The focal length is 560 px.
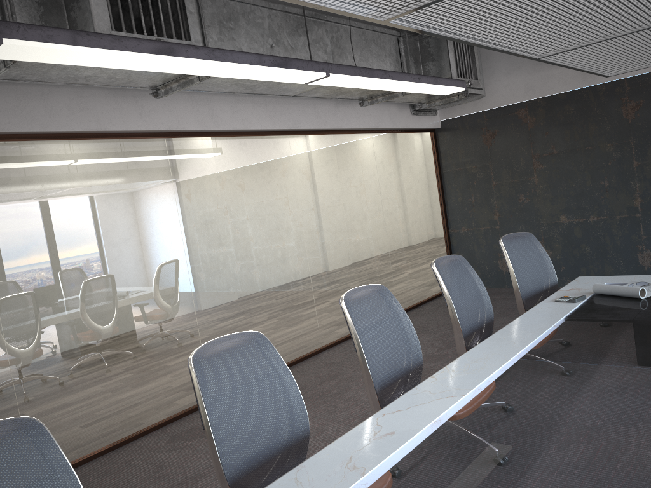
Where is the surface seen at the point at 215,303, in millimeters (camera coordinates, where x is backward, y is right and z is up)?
(-5185, -1015, -547)

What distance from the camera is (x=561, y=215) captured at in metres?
7.45

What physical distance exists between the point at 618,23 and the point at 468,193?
214 inches

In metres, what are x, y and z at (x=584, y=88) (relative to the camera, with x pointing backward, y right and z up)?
(-7.02, 3.23, 1.94)

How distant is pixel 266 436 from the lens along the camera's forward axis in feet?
7.34

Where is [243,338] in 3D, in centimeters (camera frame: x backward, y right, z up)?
(-238, -35, -40)

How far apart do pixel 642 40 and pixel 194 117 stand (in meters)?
3.46

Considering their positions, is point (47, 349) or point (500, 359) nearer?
point (500, 359)

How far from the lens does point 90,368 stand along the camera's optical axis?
427 cm

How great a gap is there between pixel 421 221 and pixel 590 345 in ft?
17.3

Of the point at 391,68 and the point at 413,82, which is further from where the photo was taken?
the point at 391,68

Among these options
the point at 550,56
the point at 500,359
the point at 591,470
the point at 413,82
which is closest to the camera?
the point at 591,470

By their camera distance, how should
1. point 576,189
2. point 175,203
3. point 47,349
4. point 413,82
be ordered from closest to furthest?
point 47,349
point 413,82
point 175,203
point 576,189

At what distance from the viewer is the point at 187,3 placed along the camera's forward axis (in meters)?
3.38

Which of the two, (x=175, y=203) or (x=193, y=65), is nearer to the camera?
(x=193, y=65)

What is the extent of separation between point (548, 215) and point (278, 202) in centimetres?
387

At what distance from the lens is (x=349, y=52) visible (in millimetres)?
5203

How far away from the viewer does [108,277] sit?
4.42m

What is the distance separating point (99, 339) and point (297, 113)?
3063 mm

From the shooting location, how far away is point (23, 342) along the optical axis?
392 centimetres

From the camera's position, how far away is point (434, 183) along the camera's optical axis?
8354mm

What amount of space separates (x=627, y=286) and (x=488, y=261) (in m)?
4.61

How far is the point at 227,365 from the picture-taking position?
2236 millimetres
